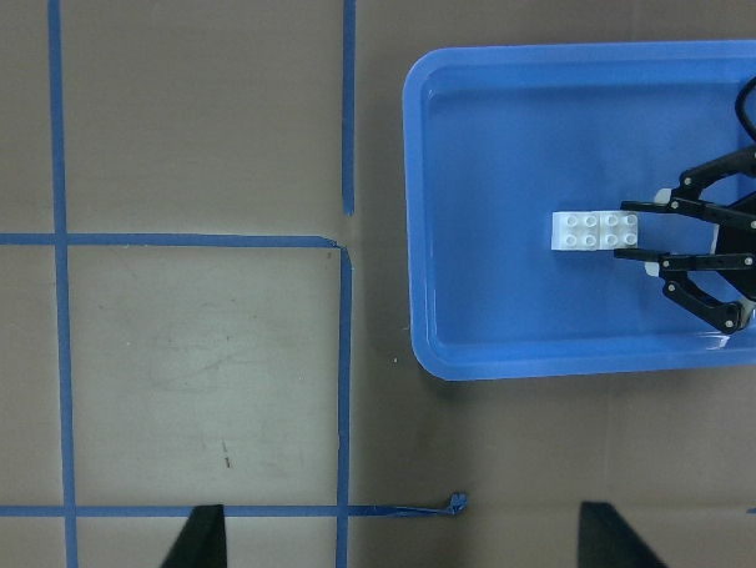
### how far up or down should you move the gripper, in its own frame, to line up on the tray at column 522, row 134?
The gripper should go 6.5 in up.

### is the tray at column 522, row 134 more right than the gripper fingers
Yes.

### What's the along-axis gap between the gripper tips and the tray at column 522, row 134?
Close to 13.8 in.

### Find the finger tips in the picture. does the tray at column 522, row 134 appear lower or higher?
The tray at column 522, row 134 is higher in the picture.

